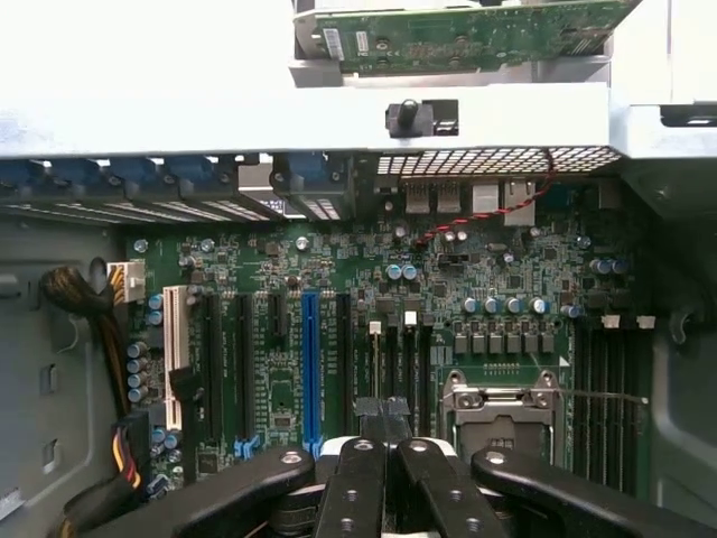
- Is pixel (631, 279) nearer than 0.15 metres to the camera or not? Yes or no?
- No.
- How do pixel (56, 318) and pixel (533, 262) compare, which is closer to the camera?
- Pixel (56, 318).
- Please report the distance between the lens and pixel (342, 256). A rough figure will do.
- Roughly 0.27 metres.
- Estimate the camera's range to pixel (132, 302). A rough figure will do.
- Roughly 0.27 metres.
- How far is pixel (188, 277) from me, looking through this camera? A rough figure will do.
- Roughly 0.27 metres.
- Depth estimate for pixel (652, 381), please. A rough figure will do.
- Roughly 0.27 metres.
